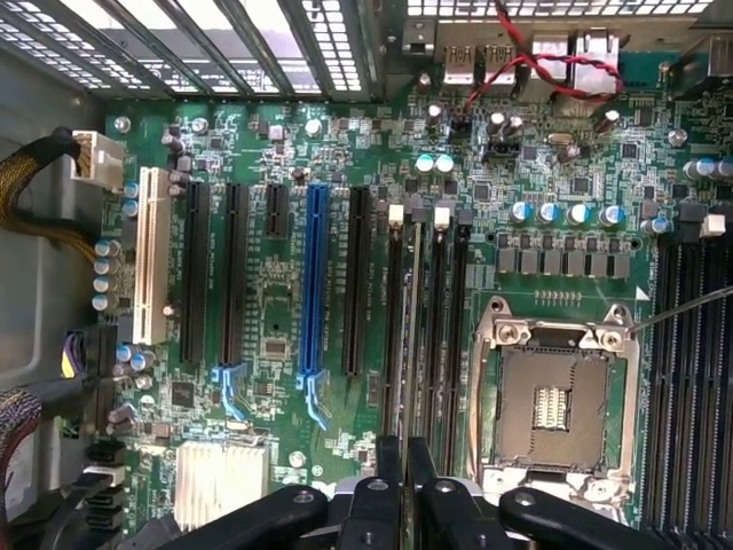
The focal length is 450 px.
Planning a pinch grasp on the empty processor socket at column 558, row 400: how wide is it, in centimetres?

4.9cm

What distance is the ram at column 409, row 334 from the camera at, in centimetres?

21.6cm

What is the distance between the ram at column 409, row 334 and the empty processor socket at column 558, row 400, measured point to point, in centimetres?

7.8cm

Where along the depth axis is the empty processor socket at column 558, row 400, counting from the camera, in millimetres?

214mm

